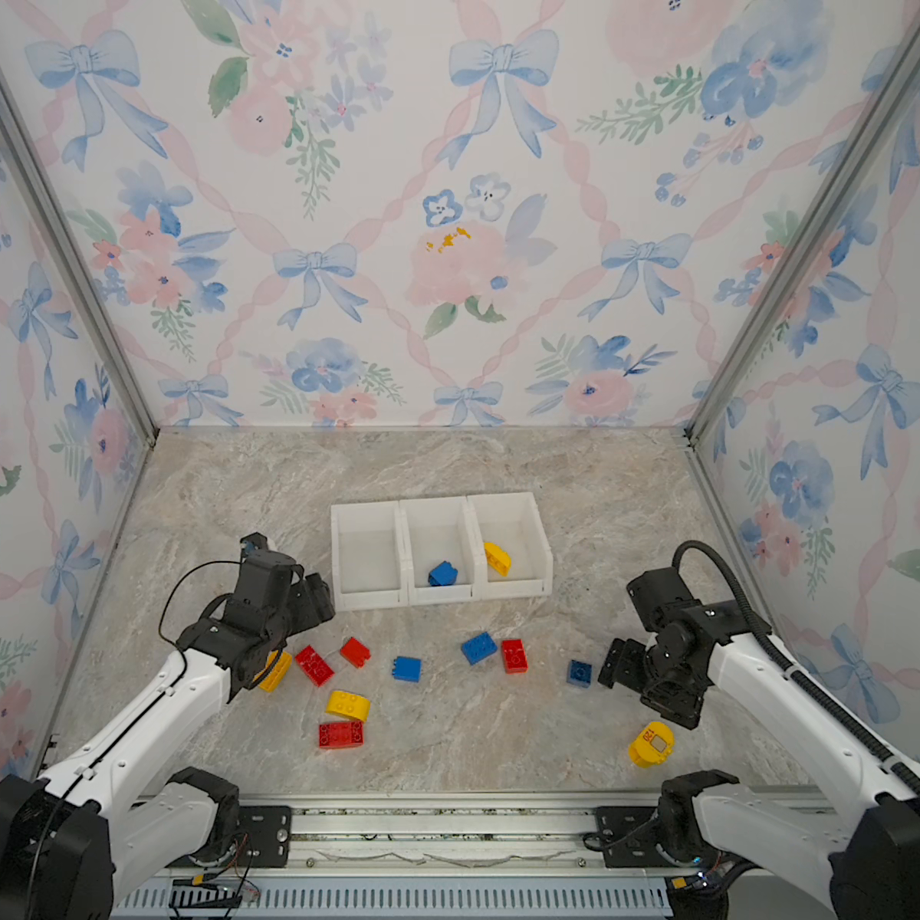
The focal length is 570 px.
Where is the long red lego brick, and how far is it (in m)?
(316, 667), 0.886 m
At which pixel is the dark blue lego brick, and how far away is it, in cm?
(579, 674), 88.3 cm
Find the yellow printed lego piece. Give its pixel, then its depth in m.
(655, 741), 0.806 m
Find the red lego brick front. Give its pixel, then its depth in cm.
(330, 734), 83.2 cm
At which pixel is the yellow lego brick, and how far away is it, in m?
(357, 706), 0.858 m
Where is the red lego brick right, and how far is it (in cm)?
(513, 650), 91.2 cm
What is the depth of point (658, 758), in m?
0.797
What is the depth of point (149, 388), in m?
1.183
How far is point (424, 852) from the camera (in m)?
0.747
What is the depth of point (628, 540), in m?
1.066
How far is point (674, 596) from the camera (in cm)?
67.4
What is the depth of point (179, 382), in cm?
118.2
